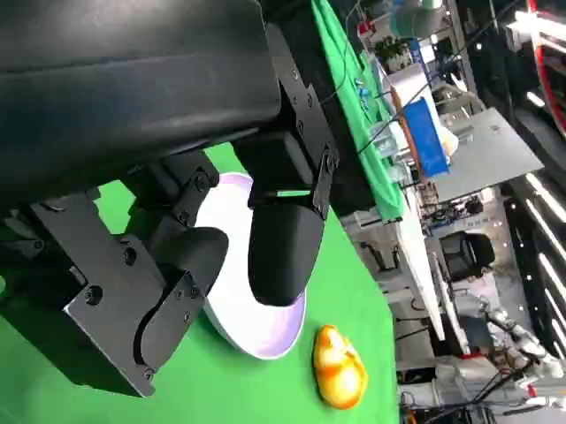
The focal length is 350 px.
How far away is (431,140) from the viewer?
3.373 ft

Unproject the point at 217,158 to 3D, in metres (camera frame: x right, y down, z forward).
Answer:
(-0.080, -0.063, 0.400)

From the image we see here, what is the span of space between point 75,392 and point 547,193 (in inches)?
192.42

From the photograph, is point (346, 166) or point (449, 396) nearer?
point (346, 166)

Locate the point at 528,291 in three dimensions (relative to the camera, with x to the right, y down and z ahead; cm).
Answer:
(289.8, 95.3, 415.0)

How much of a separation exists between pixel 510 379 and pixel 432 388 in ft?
1.65

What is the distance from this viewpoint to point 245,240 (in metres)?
0.39

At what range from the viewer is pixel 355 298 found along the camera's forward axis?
671 millimetres

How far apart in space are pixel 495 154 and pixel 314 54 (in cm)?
93.5

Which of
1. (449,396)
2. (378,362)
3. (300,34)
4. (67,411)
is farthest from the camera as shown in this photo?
(449,396)

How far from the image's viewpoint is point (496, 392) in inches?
87.21

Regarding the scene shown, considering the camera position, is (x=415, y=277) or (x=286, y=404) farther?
(x=415, y=277)

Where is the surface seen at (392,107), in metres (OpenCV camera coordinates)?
(0.398, -0.407, 1.327)

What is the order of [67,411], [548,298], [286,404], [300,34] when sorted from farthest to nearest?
[548,298] > [300,34] > [286,404] > [67,411]

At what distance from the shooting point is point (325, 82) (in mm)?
878

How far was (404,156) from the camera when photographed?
1080 mm

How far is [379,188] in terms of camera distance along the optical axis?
0.99m

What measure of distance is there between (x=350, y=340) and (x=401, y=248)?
0.63 meters

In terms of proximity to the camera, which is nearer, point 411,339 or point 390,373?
point 390,373

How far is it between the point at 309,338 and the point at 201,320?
0.21 metres

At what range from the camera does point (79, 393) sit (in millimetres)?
191

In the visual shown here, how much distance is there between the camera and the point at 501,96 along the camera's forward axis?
4533mm

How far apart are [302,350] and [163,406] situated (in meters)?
0.23
